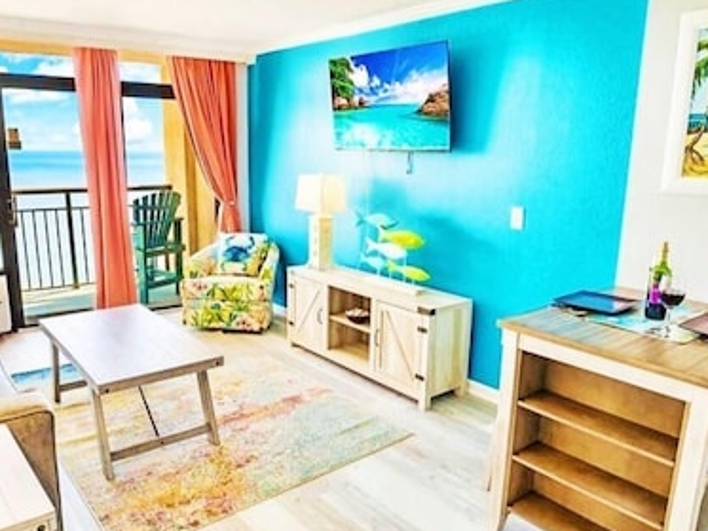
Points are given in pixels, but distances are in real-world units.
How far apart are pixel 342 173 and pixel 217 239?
1606 mm

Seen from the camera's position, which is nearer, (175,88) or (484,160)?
(484,160)

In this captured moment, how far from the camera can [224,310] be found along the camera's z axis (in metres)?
4.79

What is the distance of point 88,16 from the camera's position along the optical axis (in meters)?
4.16

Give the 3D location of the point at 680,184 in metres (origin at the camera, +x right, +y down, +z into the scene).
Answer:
(1.39, -0.34, 2.55)

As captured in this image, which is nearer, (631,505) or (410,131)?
(631,505)

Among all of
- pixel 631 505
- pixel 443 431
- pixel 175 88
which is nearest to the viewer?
pixel 631 505

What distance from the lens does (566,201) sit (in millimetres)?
3107

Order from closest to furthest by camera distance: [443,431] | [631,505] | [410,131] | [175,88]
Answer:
[631,505] → [443,431] → [410,131] → [175,88]

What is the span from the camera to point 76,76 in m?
4.65

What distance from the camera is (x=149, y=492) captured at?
256 centimetres

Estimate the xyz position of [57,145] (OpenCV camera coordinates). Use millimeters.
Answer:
(-2520, -1013, 5017)

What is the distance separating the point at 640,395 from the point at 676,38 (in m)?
1.53

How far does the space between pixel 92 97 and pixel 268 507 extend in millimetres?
3661

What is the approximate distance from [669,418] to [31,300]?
5501 mm

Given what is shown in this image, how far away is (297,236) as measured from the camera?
5.15 metres

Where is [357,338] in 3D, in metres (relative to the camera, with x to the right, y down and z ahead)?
(0.02, 0.55, 4.32)

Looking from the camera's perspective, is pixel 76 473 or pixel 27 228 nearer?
pixel 76 473

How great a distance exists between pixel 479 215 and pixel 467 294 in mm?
503

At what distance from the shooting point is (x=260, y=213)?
18.6 feet

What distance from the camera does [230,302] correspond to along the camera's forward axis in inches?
188

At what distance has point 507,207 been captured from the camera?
3412mm

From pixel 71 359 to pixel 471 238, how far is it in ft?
7.68
